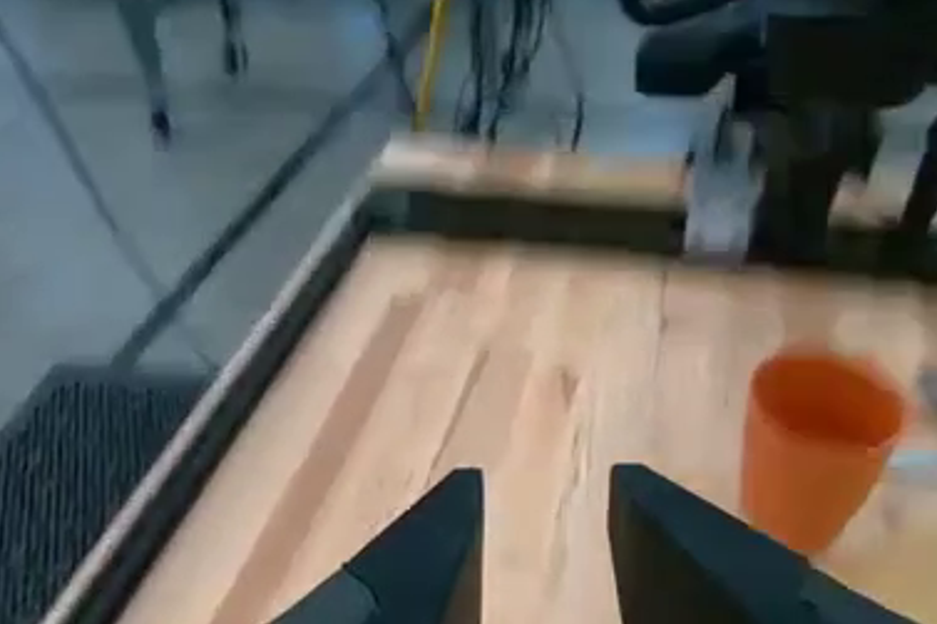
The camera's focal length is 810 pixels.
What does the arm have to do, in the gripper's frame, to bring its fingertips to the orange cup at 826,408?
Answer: Right: 18.0 centimetres / down: 11.5 centimetres / forward: 30.8 centimetres.
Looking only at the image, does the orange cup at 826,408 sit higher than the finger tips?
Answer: Yes.
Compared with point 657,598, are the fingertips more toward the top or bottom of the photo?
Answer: Top.
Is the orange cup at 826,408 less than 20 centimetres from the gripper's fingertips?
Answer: No.
